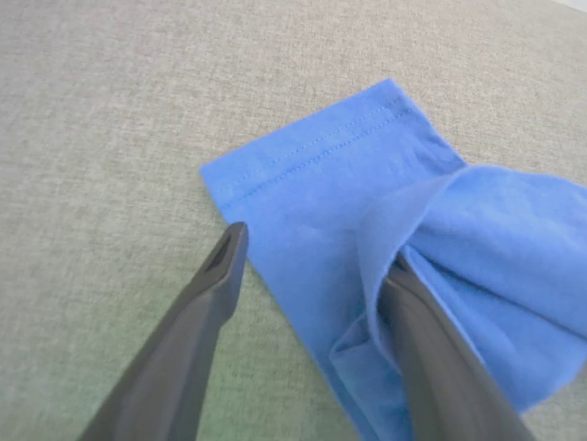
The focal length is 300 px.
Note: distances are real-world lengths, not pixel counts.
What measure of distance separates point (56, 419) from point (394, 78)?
0.691 feet

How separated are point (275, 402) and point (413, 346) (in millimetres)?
61

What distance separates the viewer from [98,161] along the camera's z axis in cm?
12.8

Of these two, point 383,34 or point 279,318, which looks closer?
point 279,318

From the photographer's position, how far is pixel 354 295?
0.12m

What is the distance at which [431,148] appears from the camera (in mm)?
145

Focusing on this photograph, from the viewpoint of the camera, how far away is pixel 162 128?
5.38 inches

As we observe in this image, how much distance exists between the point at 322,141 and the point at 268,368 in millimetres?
100

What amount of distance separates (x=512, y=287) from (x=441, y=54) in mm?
144

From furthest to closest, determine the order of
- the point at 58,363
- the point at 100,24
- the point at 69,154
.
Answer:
1. the point at 100,24
2. the point at 69,154
3. the point at 58,363

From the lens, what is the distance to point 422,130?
148 millimetres

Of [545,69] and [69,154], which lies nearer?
[69,154]

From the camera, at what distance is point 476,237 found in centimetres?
11.5

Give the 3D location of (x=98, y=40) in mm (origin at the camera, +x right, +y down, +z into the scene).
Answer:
(-104, -95, 152)

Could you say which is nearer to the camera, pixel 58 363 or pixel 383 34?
pixel 58 363

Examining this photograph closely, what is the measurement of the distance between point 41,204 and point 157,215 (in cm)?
4.7

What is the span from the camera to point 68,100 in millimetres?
137

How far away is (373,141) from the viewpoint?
14.5 centimetres

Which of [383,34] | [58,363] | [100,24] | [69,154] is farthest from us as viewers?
[383,34]

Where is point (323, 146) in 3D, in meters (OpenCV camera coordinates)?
(0.014, -0.035, 0.142)

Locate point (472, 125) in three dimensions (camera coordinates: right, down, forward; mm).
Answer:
(97, -51, 160)

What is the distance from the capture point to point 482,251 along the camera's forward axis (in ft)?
0.38

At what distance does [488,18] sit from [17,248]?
1.012 feet
